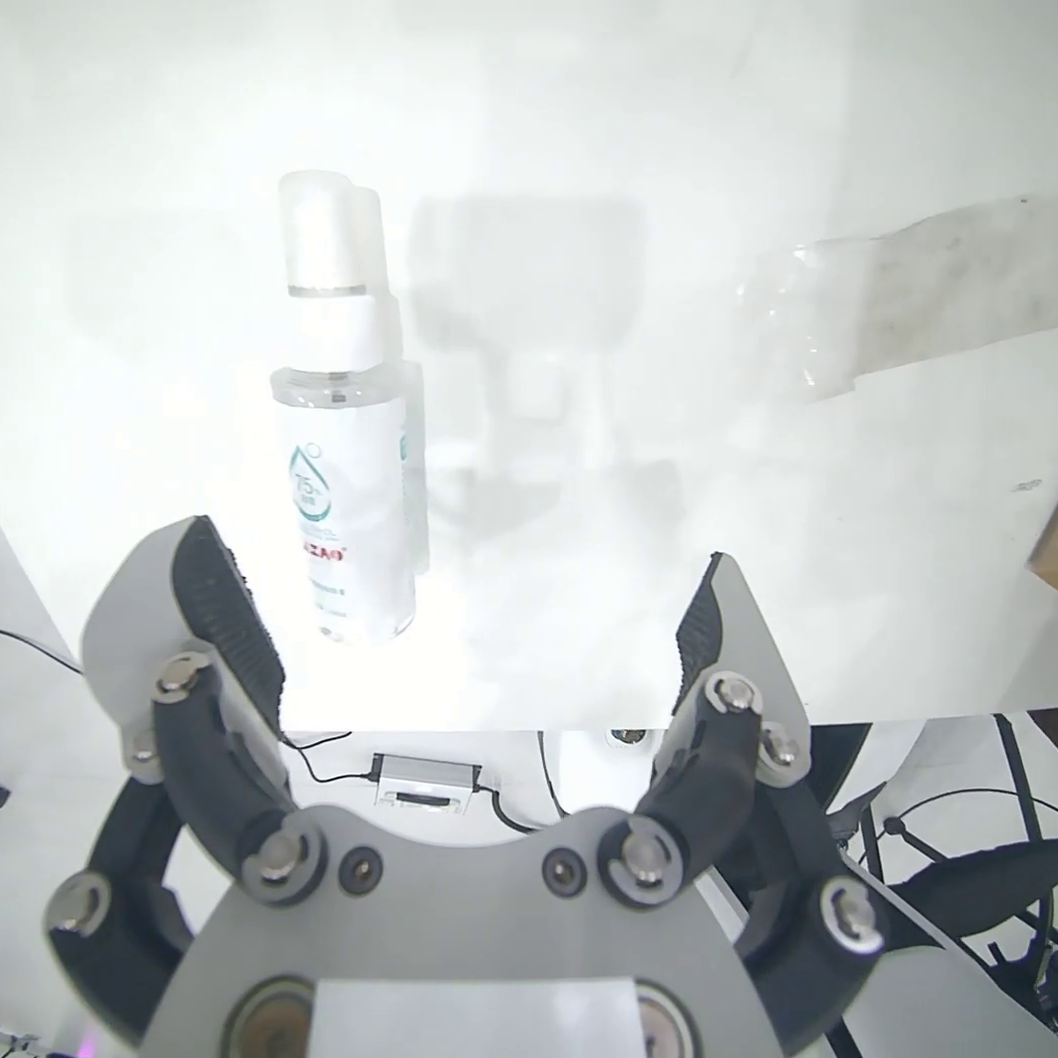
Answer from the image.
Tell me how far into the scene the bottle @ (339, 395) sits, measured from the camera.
133 millimetres
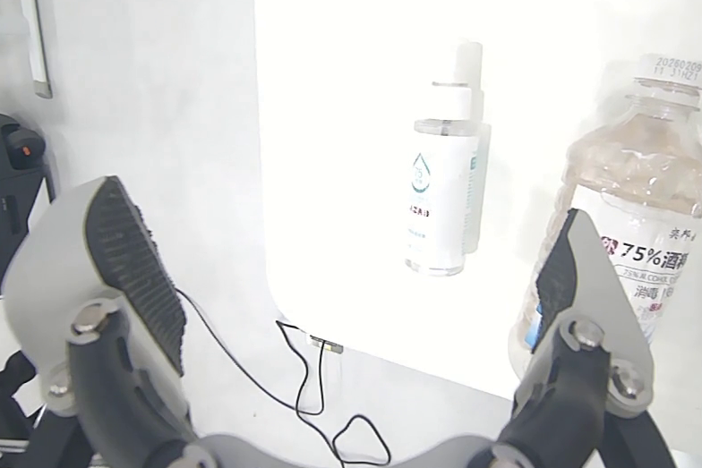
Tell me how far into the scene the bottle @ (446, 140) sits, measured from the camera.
246 millimetres
